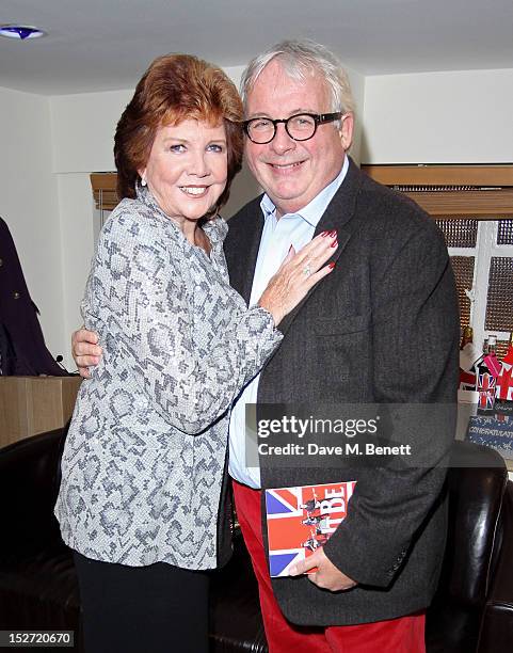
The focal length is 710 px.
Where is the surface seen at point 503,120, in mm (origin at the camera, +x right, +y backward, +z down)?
(921, -2623, -768)

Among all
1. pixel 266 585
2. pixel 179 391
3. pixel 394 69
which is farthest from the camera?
pixel 394 69

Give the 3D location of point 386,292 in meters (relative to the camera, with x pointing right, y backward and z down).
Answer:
(0.21, -1.16, -0.06)

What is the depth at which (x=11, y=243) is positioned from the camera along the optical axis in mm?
3246

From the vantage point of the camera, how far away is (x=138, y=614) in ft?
4.18

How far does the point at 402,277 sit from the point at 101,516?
0.65m

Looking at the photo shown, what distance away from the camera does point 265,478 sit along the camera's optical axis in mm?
1278

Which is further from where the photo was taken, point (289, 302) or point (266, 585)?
point (266, 585)

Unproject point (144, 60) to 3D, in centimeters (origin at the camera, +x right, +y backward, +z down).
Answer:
(-39, -245, -92)

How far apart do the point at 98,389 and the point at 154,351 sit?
0.17 m

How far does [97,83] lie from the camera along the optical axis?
3045 mm

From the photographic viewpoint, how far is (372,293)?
1.18m

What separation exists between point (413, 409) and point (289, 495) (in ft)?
0.89

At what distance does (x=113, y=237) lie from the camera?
1.13m

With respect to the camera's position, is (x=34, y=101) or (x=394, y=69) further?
(x=34, y=101)

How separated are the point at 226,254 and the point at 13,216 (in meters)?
2.13

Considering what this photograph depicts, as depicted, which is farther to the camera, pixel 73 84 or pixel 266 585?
pixel 73 84

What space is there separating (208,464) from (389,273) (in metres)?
0.46

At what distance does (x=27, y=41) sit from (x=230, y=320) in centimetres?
139

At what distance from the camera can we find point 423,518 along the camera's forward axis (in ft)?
3.95

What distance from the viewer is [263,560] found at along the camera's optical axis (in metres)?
1.51

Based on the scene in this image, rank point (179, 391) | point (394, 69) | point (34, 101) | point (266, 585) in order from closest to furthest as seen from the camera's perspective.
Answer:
point (179, 391) → point (266, 585) → point (394, 69) → point (34, 101)

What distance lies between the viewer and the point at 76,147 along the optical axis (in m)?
3.46
